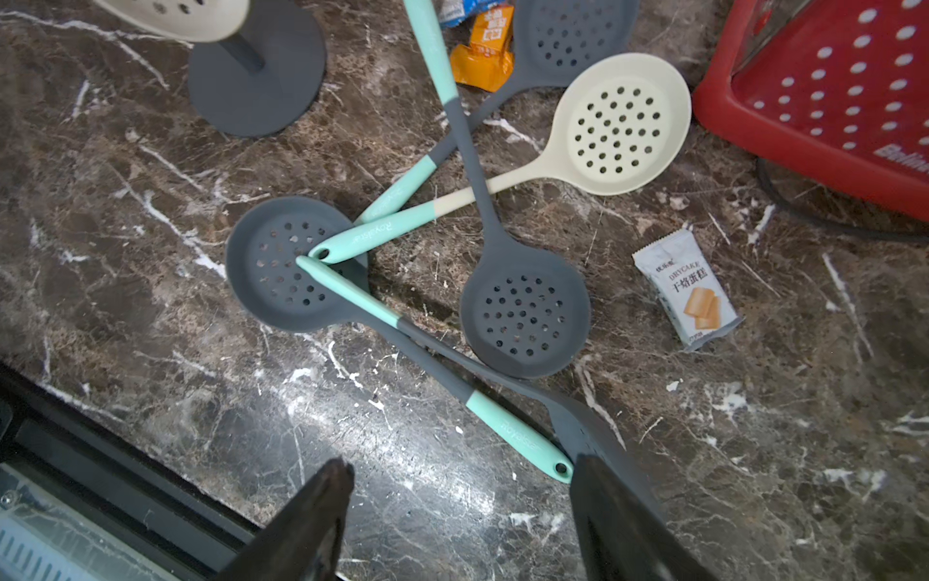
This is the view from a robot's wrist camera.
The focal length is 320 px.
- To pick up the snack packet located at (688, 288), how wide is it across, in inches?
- 1.9 inches
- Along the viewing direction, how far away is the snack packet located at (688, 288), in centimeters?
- 26.3 centimeters
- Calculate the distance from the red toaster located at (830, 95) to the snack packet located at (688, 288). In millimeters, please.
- 144 millimeters
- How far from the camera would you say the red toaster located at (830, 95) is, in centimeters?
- 21.7 centimeters
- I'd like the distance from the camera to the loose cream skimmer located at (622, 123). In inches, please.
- 10.9 inches
